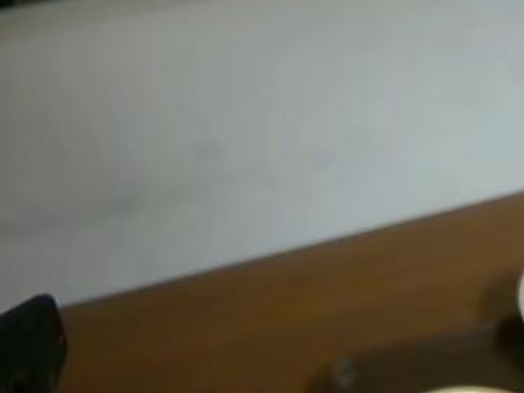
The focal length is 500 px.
Question: How far sideways, vertically and forward or back is the brown tray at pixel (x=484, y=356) from the tool tip? A rough figure will do.
Answer: Go 16 cm to the right, 32 cm down and 27 cm forward.

